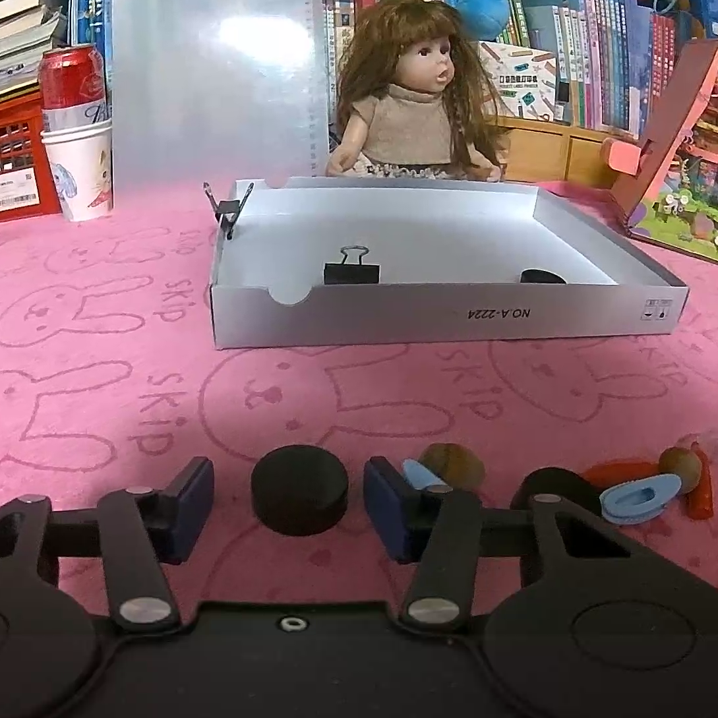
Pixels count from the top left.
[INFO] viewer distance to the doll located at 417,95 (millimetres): 442
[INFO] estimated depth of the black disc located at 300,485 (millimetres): 158
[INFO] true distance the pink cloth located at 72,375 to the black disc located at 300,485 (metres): 0.14
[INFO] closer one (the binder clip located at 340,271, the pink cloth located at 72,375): pink cloth
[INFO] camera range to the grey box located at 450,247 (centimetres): 37
